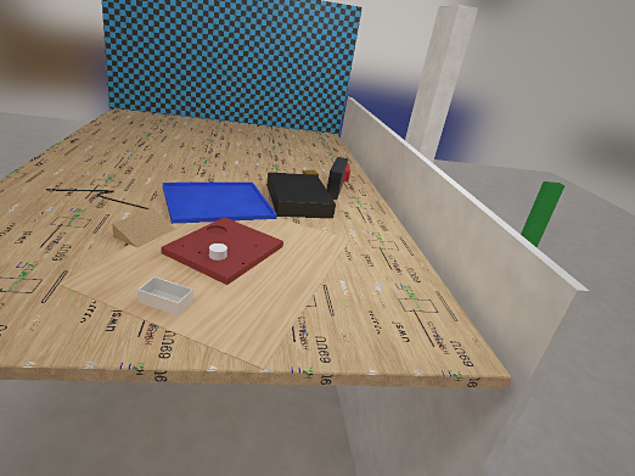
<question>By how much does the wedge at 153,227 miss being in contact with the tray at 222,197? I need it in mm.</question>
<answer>Roughly 14 mm.</answer>
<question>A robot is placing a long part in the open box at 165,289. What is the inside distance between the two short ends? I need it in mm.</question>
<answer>Roughly 75 mm.</answer>
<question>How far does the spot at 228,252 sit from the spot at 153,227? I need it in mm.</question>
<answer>Roughly 198 mm.</answer>
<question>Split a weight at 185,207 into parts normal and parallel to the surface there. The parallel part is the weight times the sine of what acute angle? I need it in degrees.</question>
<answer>Roughly 0°.</answer>
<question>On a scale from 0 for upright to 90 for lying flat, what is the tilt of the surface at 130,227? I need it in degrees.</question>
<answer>Roughly 65°.</answer>
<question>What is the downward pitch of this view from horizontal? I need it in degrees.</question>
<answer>Roughly 27°.</answer>
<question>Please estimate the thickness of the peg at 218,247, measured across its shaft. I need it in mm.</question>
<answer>Roughly 36 mm.</answer>
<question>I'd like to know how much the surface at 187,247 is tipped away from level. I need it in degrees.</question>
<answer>Roughly 0°.</answer>
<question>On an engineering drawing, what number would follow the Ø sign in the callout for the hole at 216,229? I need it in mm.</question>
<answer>Roughly 46 mm.</answer>
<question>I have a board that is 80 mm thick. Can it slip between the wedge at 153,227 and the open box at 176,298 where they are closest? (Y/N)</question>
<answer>Y.</answer>
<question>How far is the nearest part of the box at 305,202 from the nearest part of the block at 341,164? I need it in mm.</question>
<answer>Roughly 14 mm.</answer>
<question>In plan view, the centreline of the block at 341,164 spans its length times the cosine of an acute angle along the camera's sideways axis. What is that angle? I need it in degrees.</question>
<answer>Roughly 80°.</answer>
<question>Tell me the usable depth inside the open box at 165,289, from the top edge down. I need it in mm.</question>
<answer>Roughly 25 mm.</answer>
